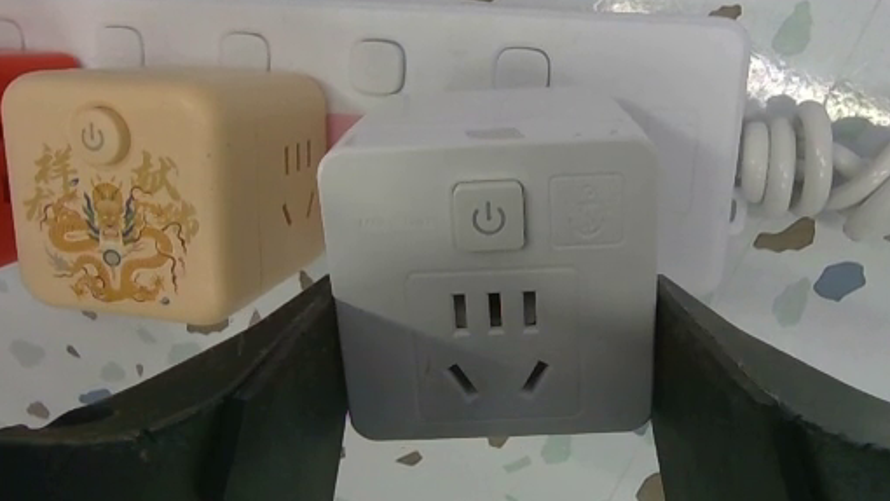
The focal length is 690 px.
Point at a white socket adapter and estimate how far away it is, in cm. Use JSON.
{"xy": [489, 213], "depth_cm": 11.7}
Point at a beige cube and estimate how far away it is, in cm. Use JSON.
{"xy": [164, 184], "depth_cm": 15.0}
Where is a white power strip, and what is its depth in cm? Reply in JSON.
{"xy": [676, 70], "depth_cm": 18.5}
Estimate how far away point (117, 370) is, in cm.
27.0
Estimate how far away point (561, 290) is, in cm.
12.2
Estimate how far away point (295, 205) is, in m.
0.183
